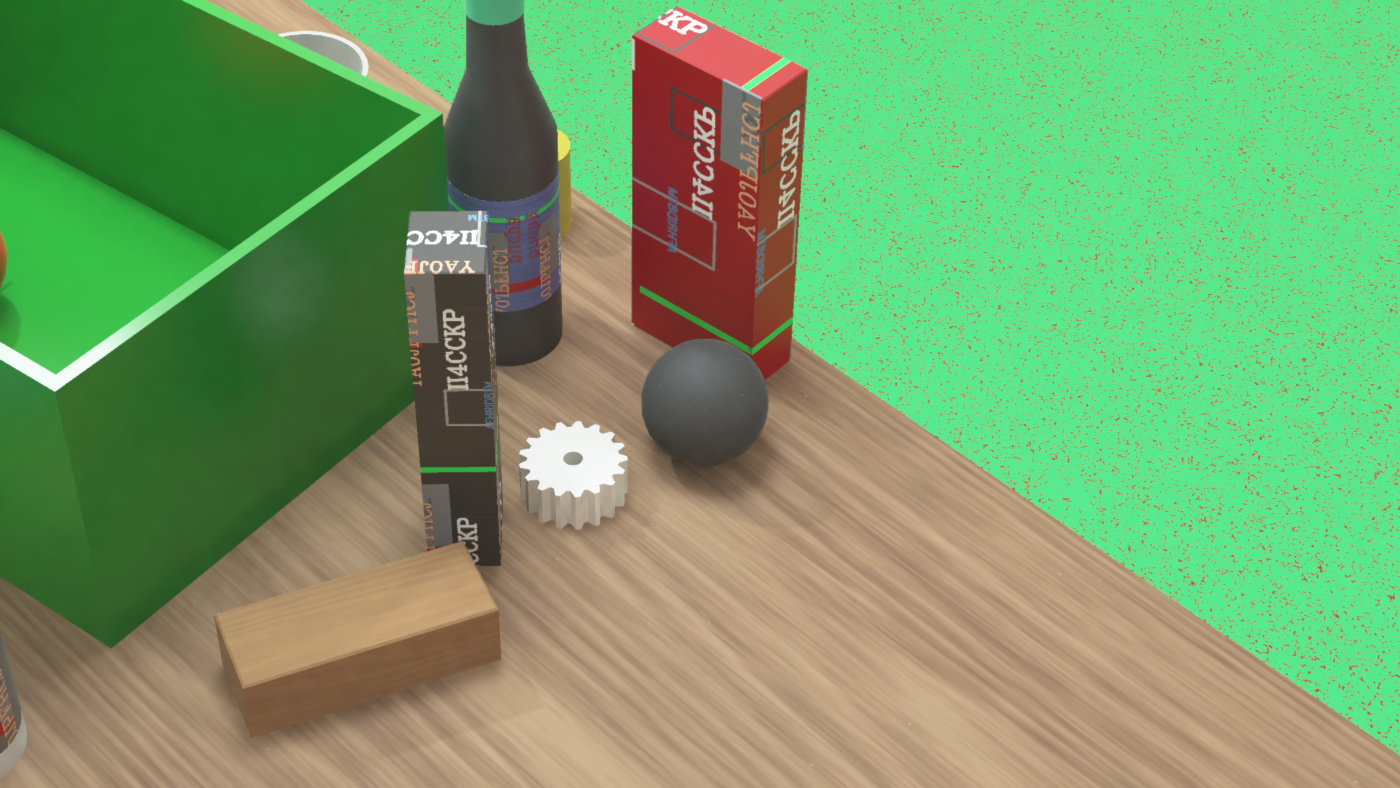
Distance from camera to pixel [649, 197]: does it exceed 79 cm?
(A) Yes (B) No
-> (A) Yes
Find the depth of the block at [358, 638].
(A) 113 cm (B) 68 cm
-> (A) 113 cm
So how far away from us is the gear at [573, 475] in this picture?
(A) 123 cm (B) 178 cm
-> (A) 123 cm
